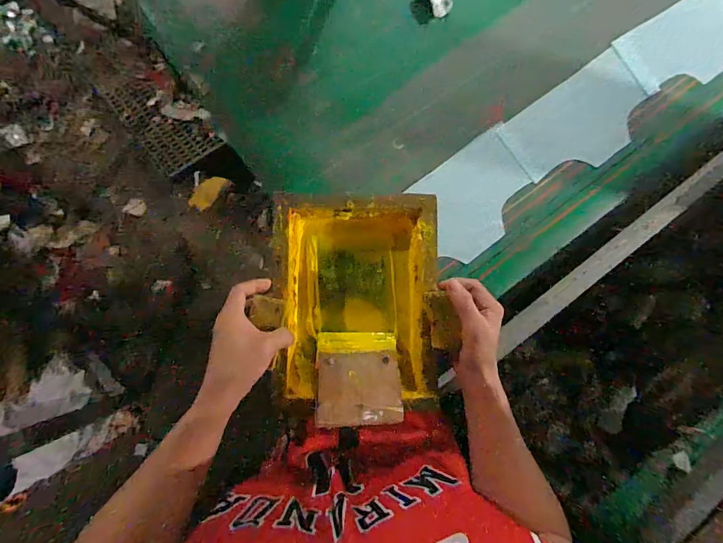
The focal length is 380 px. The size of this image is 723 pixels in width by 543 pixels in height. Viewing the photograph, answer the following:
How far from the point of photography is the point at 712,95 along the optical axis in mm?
673

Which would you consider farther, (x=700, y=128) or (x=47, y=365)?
(x=47, y=365)

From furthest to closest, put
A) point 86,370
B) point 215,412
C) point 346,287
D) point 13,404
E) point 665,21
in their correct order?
point 86,370
point 13,404
point 665,21
point 346,287
point 215,412

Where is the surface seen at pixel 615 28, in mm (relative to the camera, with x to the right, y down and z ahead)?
(459, -439, 686)

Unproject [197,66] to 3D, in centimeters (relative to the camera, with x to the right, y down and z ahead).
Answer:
(-24.5, -30.7, 56.9)

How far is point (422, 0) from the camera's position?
0.634m

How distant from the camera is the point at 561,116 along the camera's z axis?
64.0 cm

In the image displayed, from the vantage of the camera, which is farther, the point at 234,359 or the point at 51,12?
the point at 51,12

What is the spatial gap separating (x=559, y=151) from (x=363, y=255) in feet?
1.295

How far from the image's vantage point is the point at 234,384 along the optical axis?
41.6cm

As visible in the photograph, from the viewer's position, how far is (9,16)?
1.366 meters

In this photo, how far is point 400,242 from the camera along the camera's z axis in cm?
51.3

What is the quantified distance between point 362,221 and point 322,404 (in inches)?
9.44

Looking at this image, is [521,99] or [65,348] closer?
[521,99]

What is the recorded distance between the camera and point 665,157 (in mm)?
656

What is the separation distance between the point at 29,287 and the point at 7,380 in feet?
0.826

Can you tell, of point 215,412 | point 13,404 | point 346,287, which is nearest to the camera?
point 215,412

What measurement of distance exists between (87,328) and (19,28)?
1.144 metres

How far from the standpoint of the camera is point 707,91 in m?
0.673

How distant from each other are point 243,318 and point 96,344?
1.058 meters

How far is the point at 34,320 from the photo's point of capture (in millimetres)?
1058

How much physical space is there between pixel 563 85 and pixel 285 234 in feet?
1.795

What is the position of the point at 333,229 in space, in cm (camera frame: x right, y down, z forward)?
(-3.8, -5.7, 51.3)
